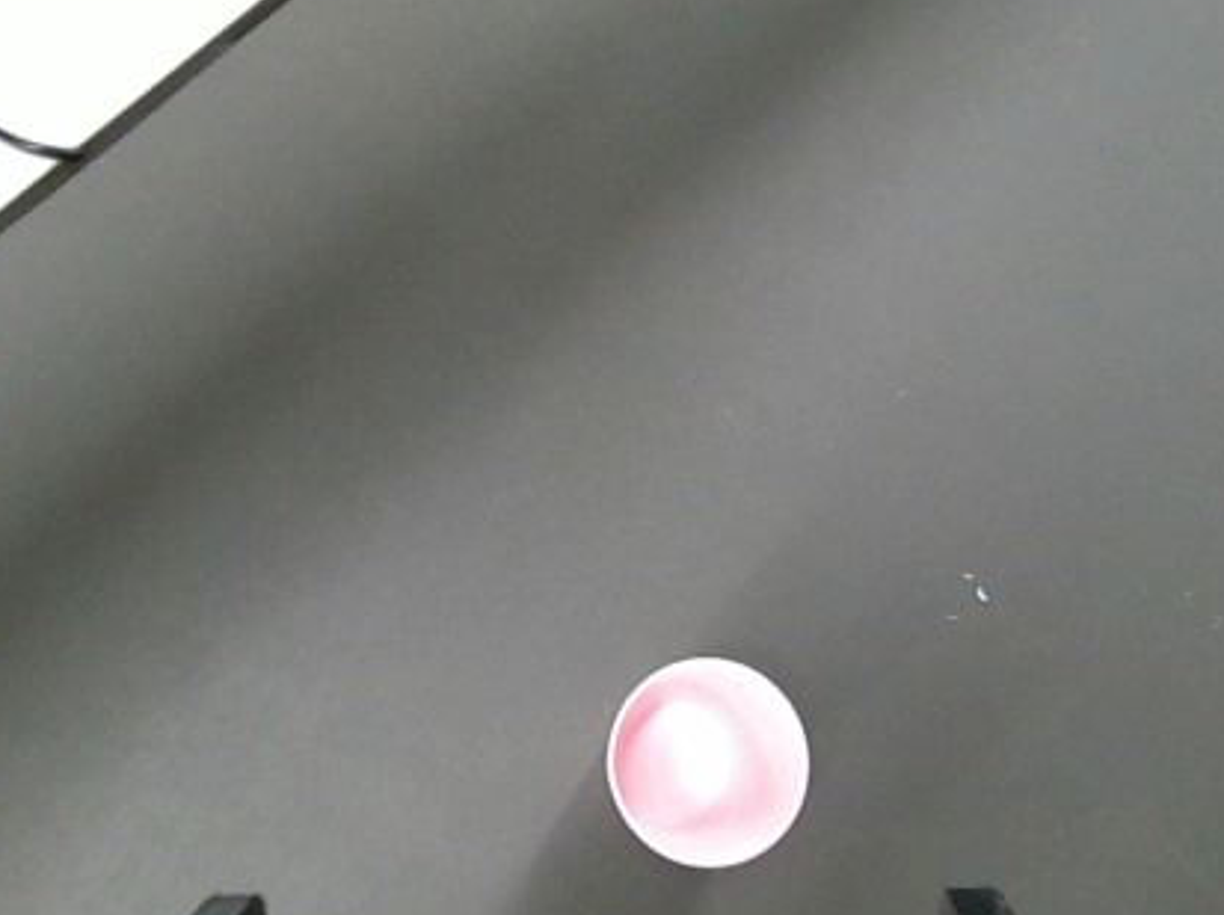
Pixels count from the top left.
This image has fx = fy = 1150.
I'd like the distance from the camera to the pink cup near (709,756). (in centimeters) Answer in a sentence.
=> The estimated depth of the pink cup near (709,756) from the camera is 45.2 cm.
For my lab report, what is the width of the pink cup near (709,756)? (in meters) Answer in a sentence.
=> The pink cup near (709,756) has a width of 0.075 m.
